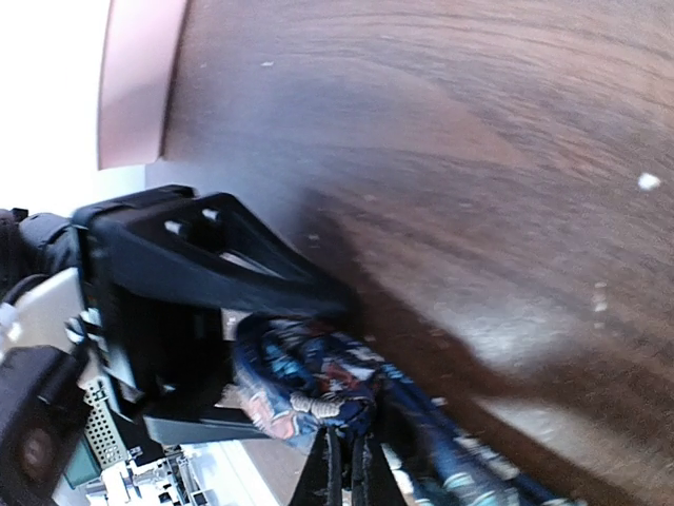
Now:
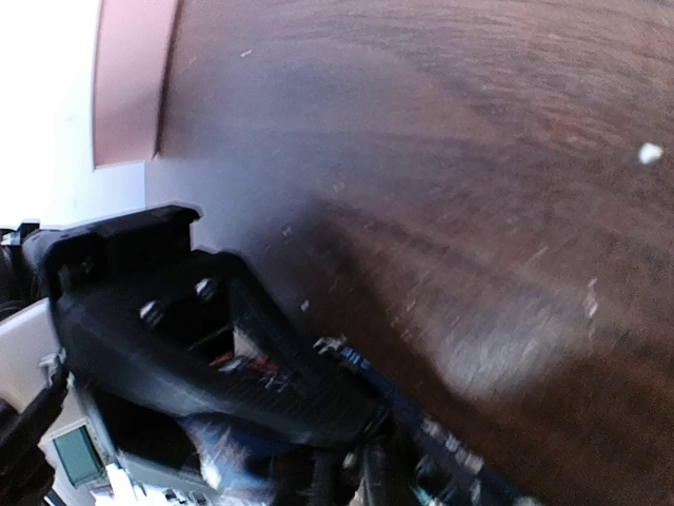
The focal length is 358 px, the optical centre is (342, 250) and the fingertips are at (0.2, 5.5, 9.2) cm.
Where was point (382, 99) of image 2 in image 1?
[414, 121]
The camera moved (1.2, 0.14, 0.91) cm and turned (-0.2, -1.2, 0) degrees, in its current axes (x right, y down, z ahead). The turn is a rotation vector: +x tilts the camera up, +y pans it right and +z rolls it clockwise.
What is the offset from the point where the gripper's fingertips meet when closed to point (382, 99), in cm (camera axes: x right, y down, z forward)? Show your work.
Same point in image 1: (414, 121)
Lens distortion: small
Corrected for the turn = (414, 121) rotated by (0.2, 1.2, 0) degrees = (422, 119)
Parallax in x = 422 - 382 = 40 px
Pixels from centre = 422 - 342 = 80 px
Depth = (focal length * move right - pixels from centre * move ahead) / parallax = (358 * 1.2 - 80 * 0.91) / 40 = (429.6 - 72.8) / 40 = 356.8 / 40 = 8.9 cm
Right of the camera ≈ 1.1 cm
Down from the camera ≈ -4.0 cm
Offset = (right, down, depth) - fingertips = (1.1, -4.0, 8.9) - (0.2, 5.5, 9.2) = (0.9, -9.5, -0.3) cm
Between the fingers? no
